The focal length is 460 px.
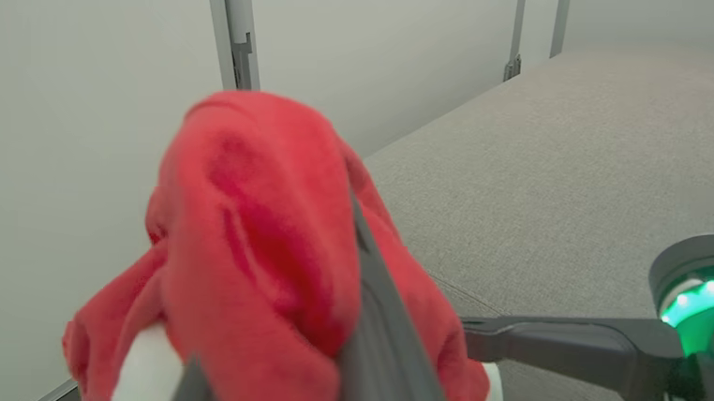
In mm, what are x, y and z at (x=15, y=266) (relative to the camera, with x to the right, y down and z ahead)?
(-425, 85, 540)

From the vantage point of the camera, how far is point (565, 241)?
45.9cm

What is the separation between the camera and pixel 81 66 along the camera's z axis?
51.6 centimetres

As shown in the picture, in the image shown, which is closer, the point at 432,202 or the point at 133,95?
the point at 432,202

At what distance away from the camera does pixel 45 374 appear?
62.2 centimetres

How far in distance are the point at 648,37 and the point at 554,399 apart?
115.8 centimetres

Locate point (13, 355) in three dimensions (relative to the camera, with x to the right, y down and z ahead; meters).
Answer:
(-0.450, 0.206, 0.577)

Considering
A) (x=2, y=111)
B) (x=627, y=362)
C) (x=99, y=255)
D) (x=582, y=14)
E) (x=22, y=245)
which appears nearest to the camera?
(x=627, y=362)

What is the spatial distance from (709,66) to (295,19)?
0.785m

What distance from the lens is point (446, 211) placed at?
515mm

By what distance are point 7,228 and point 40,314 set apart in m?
0.139

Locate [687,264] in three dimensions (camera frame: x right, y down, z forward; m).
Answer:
(0.117, 0.022, 0.173)

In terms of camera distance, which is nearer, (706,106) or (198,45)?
(198,45)

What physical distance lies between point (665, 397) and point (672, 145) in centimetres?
57.1

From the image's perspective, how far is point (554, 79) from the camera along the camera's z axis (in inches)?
33.33

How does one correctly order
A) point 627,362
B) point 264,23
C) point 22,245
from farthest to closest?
point 264,23 > point 22,245 > point 627,362

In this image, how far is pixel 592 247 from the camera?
45.1 centimetres

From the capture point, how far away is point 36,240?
548 millimetres

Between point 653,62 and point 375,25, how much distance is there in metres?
0.550

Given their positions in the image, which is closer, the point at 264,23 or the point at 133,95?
the point at 133,95

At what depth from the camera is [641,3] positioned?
45.96 inches

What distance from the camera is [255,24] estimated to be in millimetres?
693

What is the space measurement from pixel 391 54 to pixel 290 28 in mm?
309
